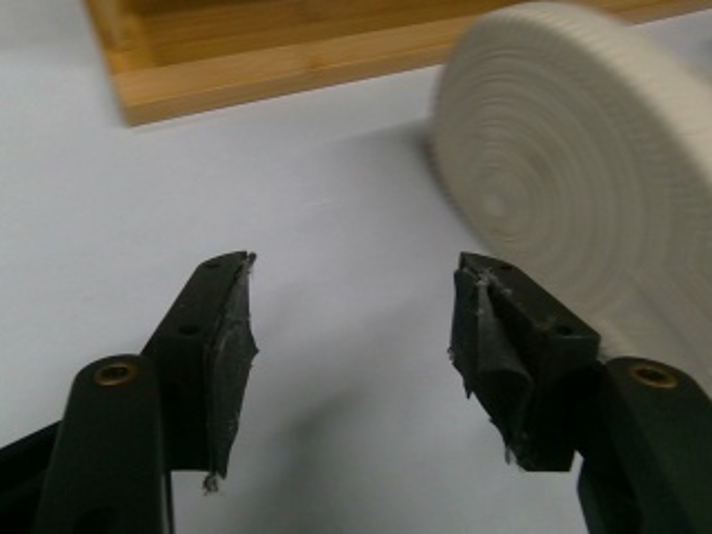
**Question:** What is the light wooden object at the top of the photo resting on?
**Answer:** A white surface

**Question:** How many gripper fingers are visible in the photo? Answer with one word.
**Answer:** Two

**Question:** Camera distance of the spot near (610, 210) in millimeters? Tell me briefly.
**Answer:** Maybe 126 mm.

**Question:** How far is the spot near (610, 210) located from the spot at pixel (285, 423) in millimeters? Tell me briefly.
**Answer:** My estimate is 99 mm.

**Question:** Distance from camera to the spot at pixel (406, 388): does it exceed 70 mm? Return a boolean.
**Answer:** true

**Question:** How far is the spot at pixel (688, 219) away from the spot at pixel (348, 406) in millimeters? Tell me briefly.
**Answer:** It's about 92 mm.

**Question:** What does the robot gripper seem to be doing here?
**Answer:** Hovering open over a white surface

